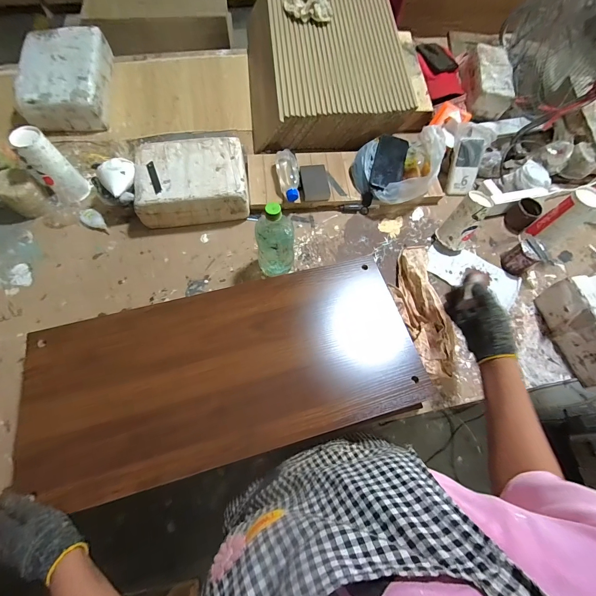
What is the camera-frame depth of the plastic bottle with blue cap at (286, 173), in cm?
78.8
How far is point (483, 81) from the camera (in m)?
0.913
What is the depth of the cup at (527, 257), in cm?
73.7
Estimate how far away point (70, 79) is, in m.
0.782
